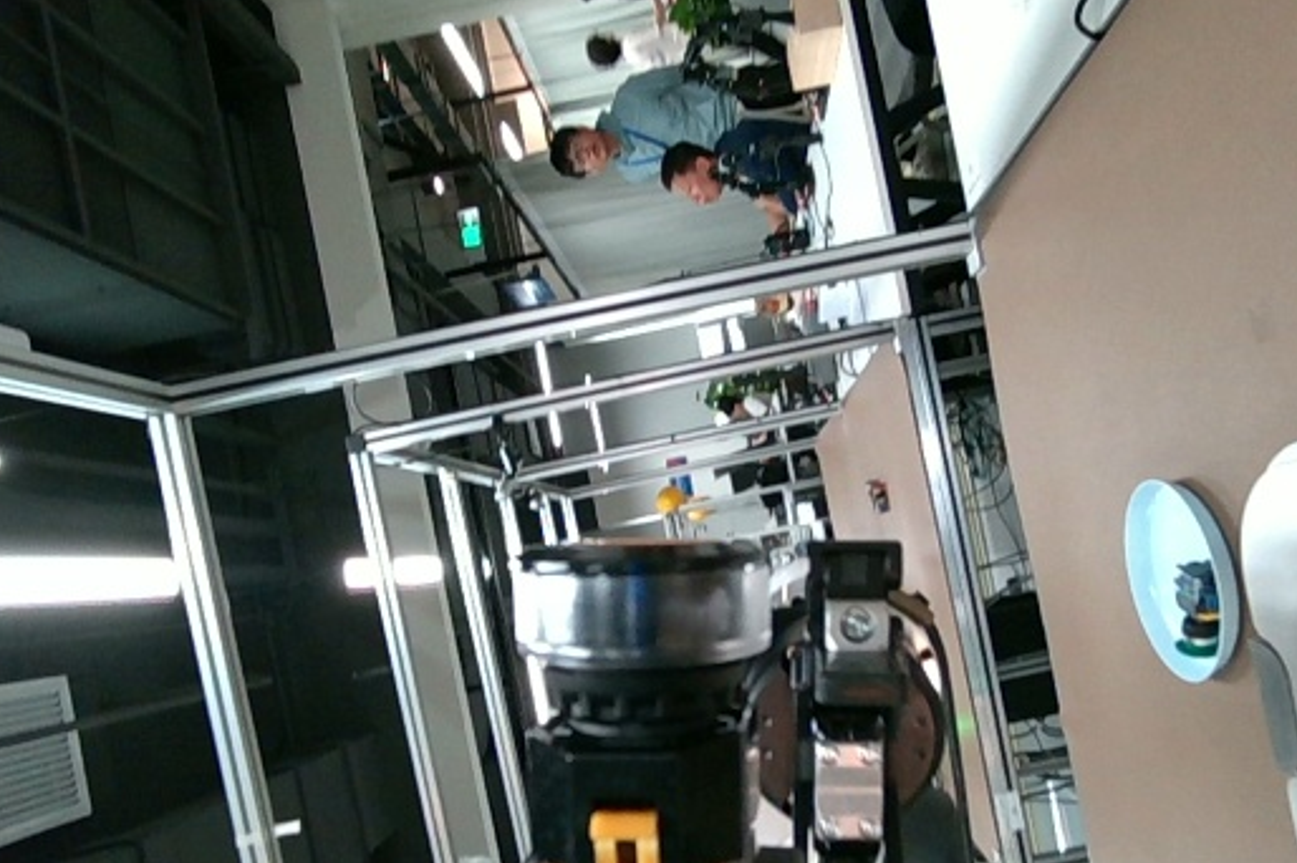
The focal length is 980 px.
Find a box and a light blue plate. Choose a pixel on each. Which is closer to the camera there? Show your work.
Box: pixel (818, 8), depth ≈ 202.4 cm
Light blue plate: pixel (1172, 531), depth ≈ 85.8 cm
Comparison: 85.8 < 202.4
Answer: light blue plate
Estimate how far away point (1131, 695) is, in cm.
109.0
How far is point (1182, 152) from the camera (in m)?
0.748
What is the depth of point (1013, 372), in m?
1.298
